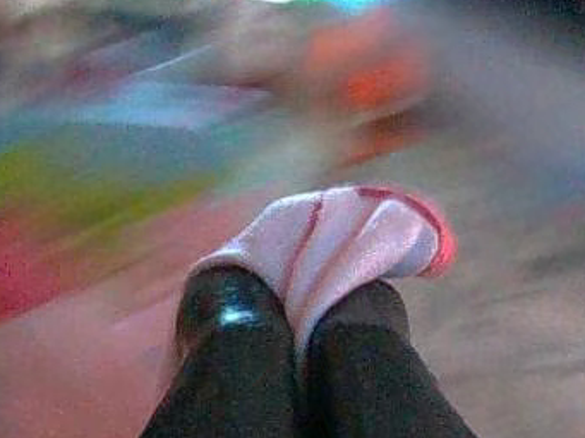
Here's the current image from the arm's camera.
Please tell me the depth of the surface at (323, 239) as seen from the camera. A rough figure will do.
~0.09 meters
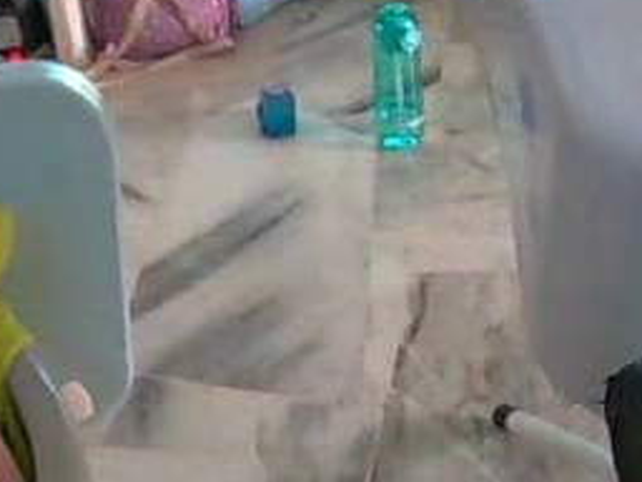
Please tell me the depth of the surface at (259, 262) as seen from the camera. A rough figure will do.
~1.29 meters
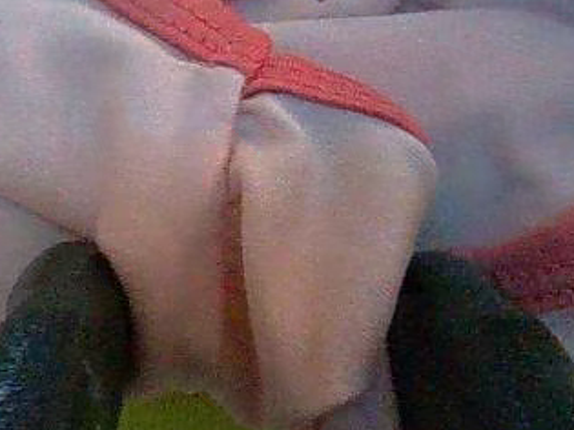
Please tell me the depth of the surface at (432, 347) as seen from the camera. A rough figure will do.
~0.08 meters
